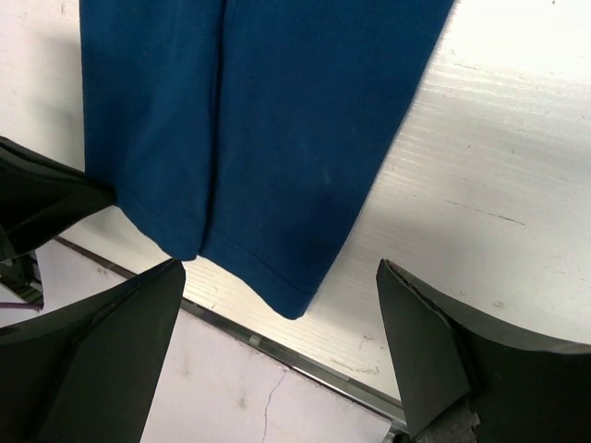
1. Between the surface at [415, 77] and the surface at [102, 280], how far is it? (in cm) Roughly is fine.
Approximately 32 centimetres.
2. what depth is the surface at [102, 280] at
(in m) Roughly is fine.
Maybe 0.35 metres.
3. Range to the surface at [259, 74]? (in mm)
Approximately 197 millimetres.
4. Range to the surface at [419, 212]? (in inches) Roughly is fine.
The surface at [419, 212] sits about 8 inches away.
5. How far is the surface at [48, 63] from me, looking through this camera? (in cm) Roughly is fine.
Estimated at 26 centimetres.
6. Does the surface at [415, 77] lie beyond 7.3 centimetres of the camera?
Yes.
